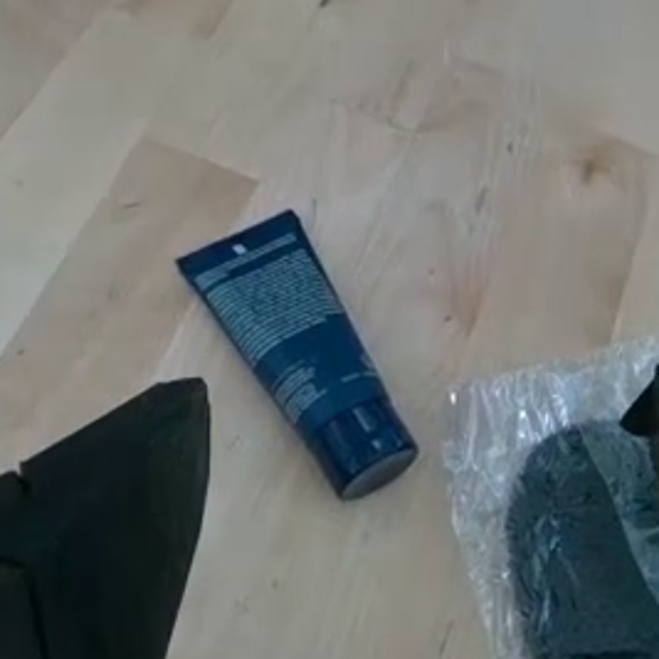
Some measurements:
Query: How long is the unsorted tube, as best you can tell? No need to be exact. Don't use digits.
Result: Ninety-eight millimetres.
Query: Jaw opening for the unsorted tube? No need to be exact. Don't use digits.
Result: Thirty-four millimetres.
